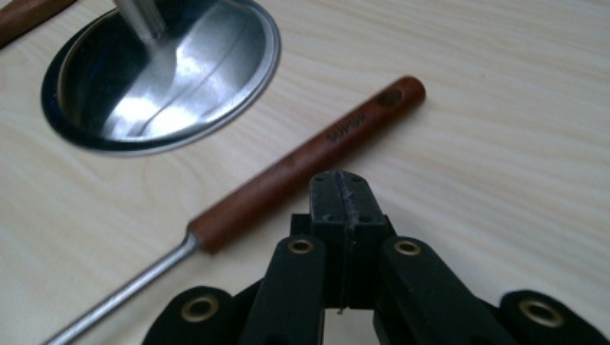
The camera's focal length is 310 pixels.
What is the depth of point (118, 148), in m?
0.16
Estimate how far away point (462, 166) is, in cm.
14.3
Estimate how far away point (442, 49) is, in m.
0.18
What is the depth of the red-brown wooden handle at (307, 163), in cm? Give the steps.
True span ~ 12.6 cm
Opposite edges: (199, 240), (422, 83)
Apparent span = sqrt((422 - 199)**2 + (240 - 83)**2) = 273 px
Depth = focal length * true span / apparent span = 310 * 12.6 / 273 = 14.3 cm
